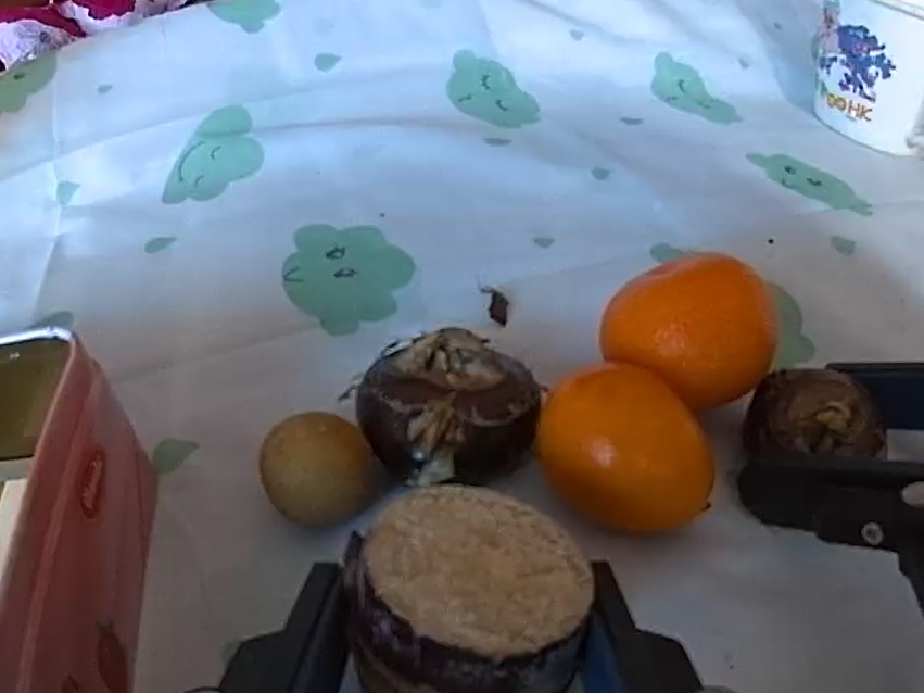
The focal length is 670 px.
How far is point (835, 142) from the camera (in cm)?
31.3
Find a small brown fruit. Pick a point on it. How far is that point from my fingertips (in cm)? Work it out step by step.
Where the fingertips would meet: pixel (459, 586), depth ~ 13.1 cm
Small brown fruit: pixel (318, 466), depth ~ 14.0 cm
Forward = object depth - fingertip depth = 14.0 - 13.1 = 0.9 cm
Right of the fingertips ~ -3.0 cm
Down from the fingertips ~ -2.3 cm
Distance = sqrt(forward**2 + right**2 + down**2) = sqrt(0.9**2 + (-3.0)**2 + (-2.3)**2) = 3.9 cm
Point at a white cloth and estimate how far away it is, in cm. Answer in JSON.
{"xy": [210, 187], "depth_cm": 27.0}
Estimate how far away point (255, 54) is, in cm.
29.9
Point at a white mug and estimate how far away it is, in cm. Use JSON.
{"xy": [891, 49], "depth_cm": 26.6}
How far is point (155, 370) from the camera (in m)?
0.19
